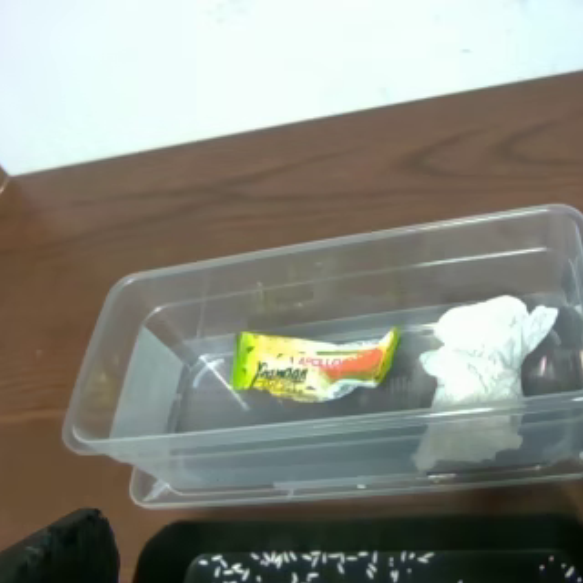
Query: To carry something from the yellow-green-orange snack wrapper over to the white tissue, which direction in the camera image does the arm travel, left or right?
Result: right
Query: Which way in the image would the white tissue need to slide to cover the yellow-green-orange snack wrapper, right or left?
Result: left
